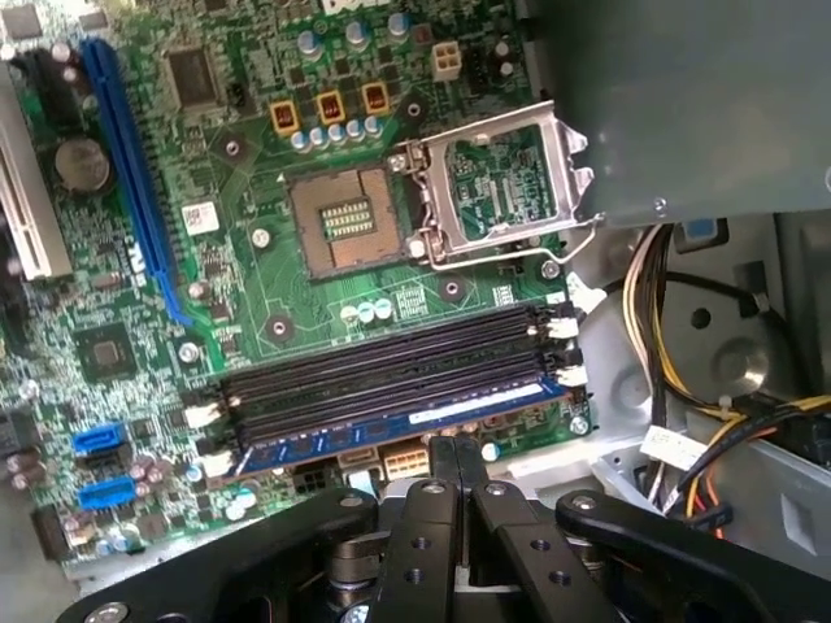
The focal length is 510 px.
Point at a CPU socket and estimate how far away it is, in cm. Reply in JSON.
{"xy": [342, 221], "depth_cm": 21.1}
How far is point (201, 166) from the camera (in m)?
0.204
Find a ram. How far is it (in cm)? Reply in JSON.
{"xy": [401, 427], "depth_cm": 19.9}
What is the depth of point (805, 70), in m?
0.096
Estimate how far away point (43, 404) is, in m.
0.212
